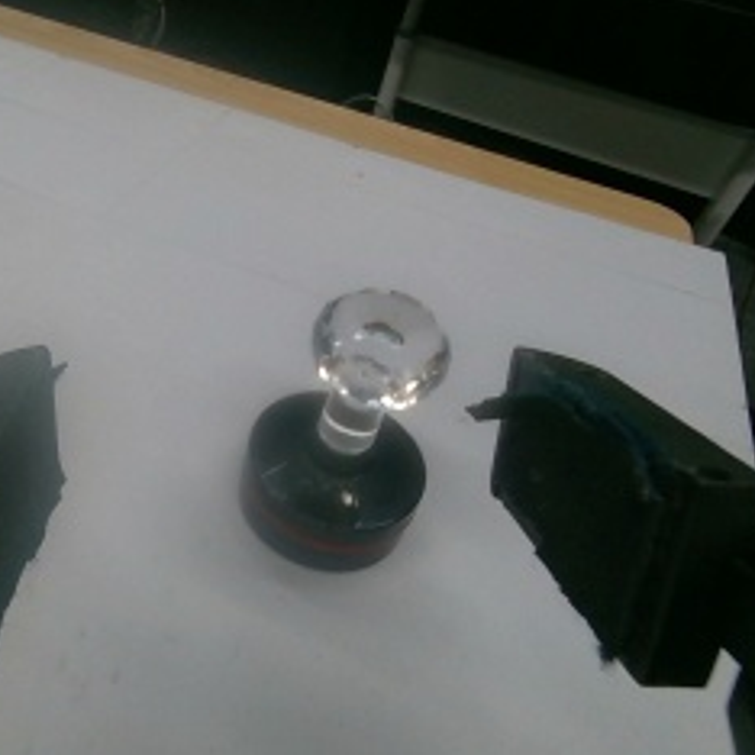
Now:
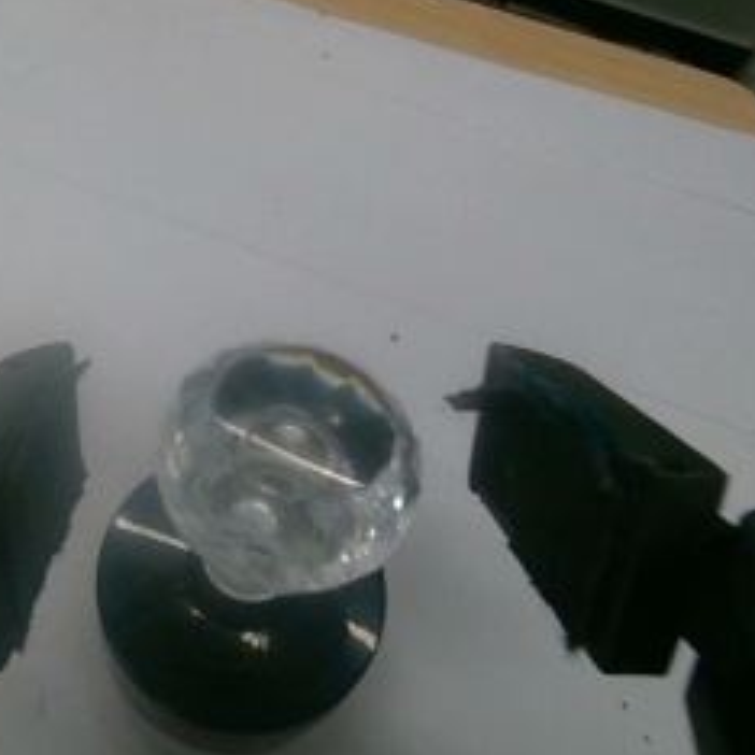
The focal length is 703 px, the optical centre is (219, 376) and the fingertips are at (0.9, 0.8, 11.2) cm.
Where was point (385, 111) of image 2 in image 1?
[405, 213]
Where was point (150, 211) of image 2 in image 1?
[241, 268]
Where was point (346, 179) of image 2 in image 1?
[380, 255]
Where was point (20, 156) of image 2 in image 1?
[149, 228]
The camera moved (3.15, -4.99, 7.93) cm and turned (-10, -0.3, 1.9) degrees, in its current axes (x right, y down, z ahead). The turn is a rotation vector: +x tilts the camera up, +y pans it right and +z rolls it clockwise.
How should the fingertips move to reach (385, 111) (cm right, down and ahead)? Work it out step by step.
Match in image 1: (405, 213)
Lens distortion: small
Without the rotation = (405, 213) rotated by (10, 0.3, -1.9) degrees = (412, 70)
Disparity in y = 70 − 111 = -41 px
Pixels from centre = 70 − 376 = -306 px
Depth = (focal length × move down − pixels from centre × move ahead) ÷ disparity = (703 × (-4.99) − (-306) × 7.93) ÷ (-41) = (-3507.97 − (-2426.58)) ÷ (-41) = -1081.39 ÷ (-41) = 26.4 cm
Right of the camera = (x − centre x) × depth ÷ focal length = (385 − 219) × 26.4 ÷ 703 = 6.2 cm
Down from the camera = (y − centre y) × depth ÷ focal length = (111 − 376) × 26.4 ÷ 703 = -10.0 cm
Offset = (right, down, depth) − fingertips = (6.2, -10.0, 26.4) − (0.9, 0.8, 11.2) = (5.3, -10.8, 15.2) cm
Between the fingers? no
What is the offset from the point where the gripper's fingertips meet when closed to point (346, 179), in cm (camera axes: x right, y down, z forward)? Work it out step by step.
Match in image 1: (380, 255)
Lens distortion: small
Without the rotation = (380, 255) rotated by (10, 0.3, -1.9) degrees = (385, 117)
Disparity in y = 117 − 179 = -62 px
Pixels from centre = 117 − 376 = -259 px
Depth = (focal length × move down − pixels from centre × move ahead) ÷ disparity = (703 × (-4.99) − (-259) × 7.93) ÷ (-62) = (-3507.97 − (-2053.87)) ÷ (-62) = -1454.1 ÷ (-62) = 23.5 cm
Right of the camera = (x − centre x) × depth ÷ focal length = (346 − 219) × 23.5 ÷ 703 = 4.2 cm
Down from the camera = (y − centre y) × depth ÷ focal length = (179 − 376) × 23.5 ÷ 703 = -6.6 cm
Offset = (right, down, depth) − fingertips = (4.2, -6.6, 23.5) − (0.9, 0.8, 11.2) = (3.3, -7.4, 12.3) cm
Between the fingers? no
